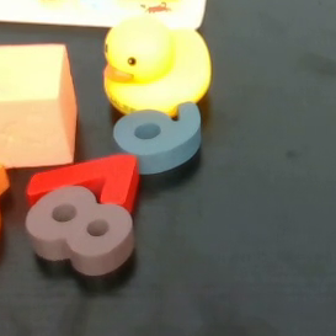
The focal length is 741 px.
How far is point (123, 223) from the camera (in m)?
0.246
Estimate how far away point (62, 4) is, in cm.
34.6
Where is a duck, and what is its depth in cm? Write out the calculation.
Location: (154, 65)
Endpoints: (107, 63), (211, 68)
Apparent size = √((211 − 107)² + (68 − 63)²) = 104 px
Physical size ≈ 4.1 cm
Distance from the camera = focal length × physical size ÷ apparent size = 741 × 4.1 ÷ 104 = 29.2 cm
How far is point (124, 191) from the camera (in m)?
0.258
